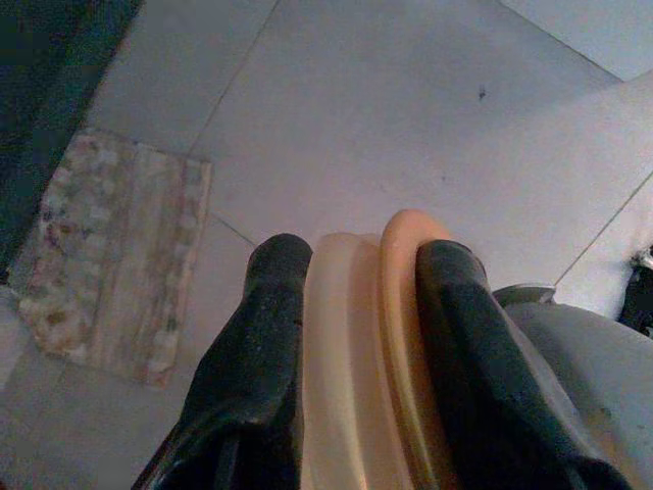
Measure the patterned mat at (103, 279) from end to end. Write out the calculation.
Actual size ~ 42.9 cm
Opposite edges: (78, 364), (143, 144)
Apparent size = sqrt((143 - 78)**2 + (364 - 144)**2) = 229 px
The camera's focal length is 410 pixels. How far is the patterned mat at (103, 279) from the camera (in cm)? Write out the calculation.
Depth = focal length * actual size / apparent size = 410 * 42.9 / 229 = 76.8 cm
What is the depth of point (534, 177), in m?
0.591
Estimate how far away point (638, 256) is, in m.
0.576
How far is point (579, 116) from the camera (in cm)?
56.8
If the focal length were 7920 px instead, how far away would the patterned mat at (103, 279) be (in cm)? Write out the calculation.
Depth = focal length * actual size / apparent size = 7920 * 42.9 / 229 = 1483.7 cm
